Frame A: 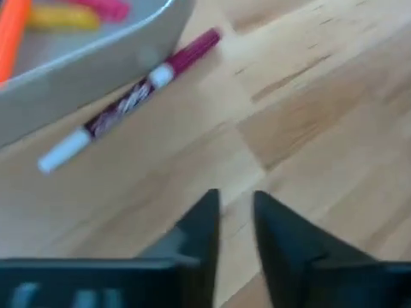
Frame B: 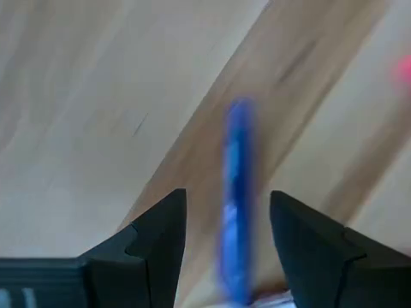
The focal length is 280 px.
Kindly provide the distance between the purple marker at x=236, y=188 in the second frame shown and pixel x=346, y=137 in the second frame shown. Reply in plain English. About 5.3 cm.
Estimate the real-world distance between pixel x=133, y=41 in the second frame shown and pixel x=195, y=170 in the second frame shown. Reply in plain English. They're about 5.7 cm apart.
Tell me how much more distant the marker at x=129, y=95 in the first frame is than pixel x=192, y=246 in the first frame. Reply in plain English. 10.0 cm more distance.
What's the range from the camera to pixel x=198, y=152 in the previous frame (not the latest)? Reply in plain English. Roughly 17.3 cm.
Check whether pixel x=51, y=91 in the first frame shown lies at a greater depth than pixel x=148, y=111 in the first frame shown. No.
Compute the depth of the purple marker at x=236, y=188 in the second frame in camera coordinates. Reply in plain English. Close to 11.7 cm.
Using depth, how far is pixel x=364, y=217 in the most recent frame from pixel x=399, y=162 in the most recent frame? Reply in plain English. Straight line: 2.9 cm.
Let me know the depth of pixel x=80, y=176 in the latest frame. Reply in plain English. Depth: 11.4 cm.
